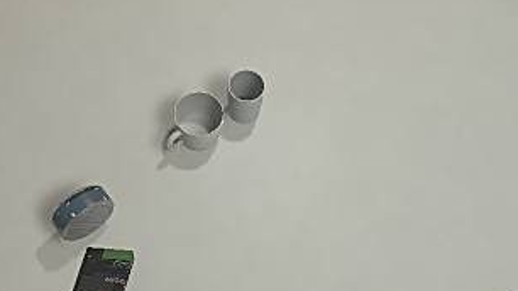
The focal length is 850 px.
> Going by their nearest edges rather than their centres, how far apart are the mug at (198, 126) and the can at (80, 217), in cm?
10.9
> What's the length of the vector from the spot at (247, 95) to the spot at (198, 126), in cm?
9.0
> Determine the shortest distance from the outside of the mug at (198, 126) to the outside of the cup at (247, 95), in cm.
1.7
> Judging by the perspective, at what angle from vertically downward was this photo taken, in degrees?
26
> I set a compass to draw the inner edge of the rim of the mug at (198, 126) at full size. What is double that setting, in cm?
6.9
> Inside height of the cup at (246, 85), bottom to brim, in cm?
7.1
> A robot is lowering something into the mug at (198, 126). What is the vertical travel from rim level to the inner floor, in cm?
5.7
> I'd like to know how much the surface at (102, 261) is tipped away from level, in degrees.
29
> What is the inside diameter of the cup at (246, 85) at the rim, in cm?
5.0
